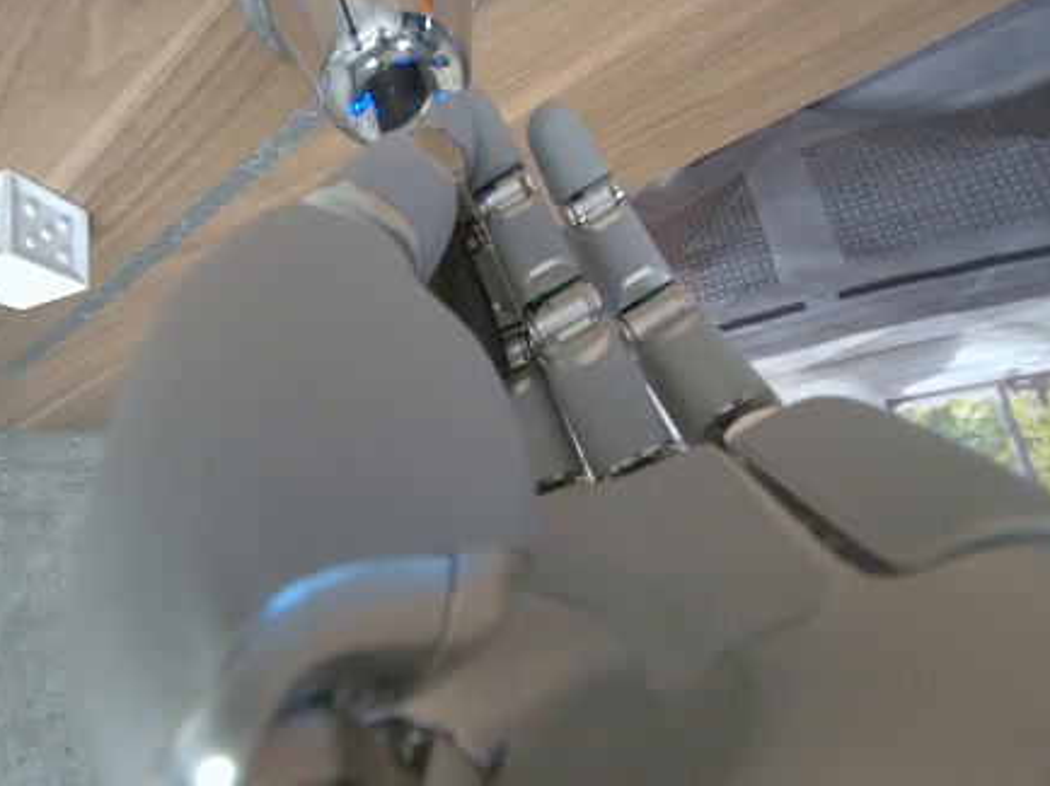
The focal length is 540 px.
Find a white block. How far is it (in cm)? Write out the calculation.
Position in the image: (10, 230)
Edge pixels: (9, 170), (9, 305)
Apparent size = 305 − 170 = 135 px
Actual size ≈ 7.7 cm
Depth = focal length × actual size ÷ apparent size = 540 × 7.7 ÷ 135 = 30.8 cm
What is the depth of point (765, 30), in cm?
33.5
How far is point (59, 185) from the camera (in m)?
0.331
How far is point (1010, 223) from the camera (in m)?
0.326
